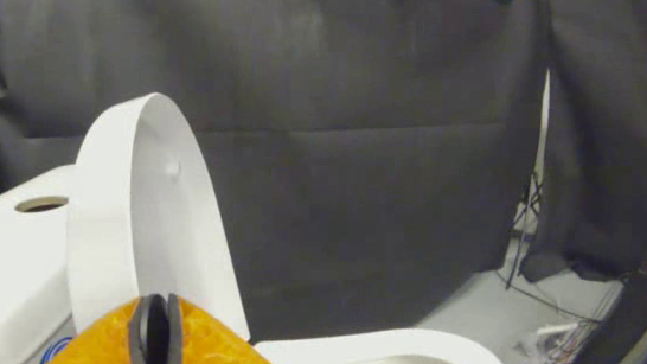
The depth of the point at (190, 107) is 0.580 meters.
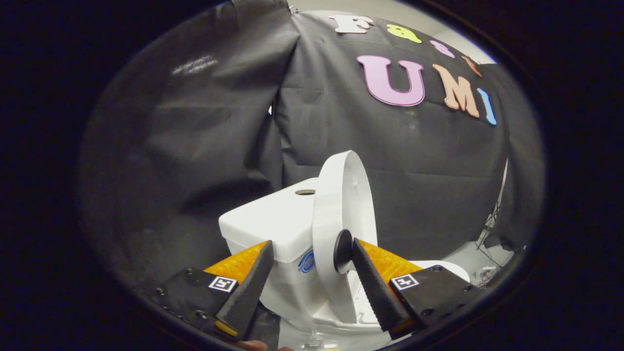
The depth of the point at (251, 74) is 0.327 meters.
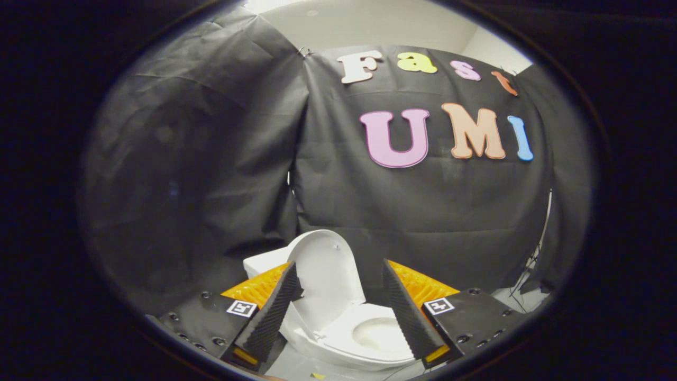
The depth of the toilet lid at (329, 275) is 0.530 meters.
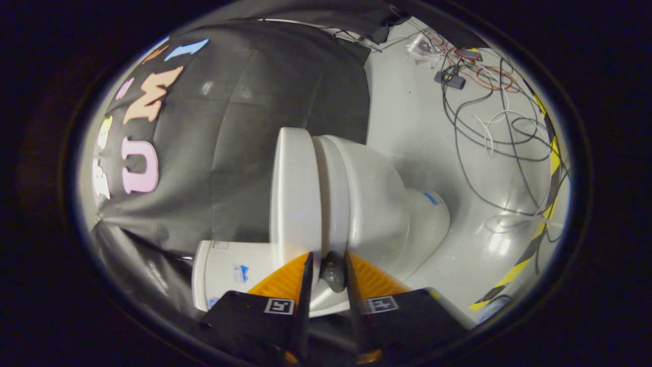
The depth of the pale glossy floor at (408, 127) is 0.494 meters.
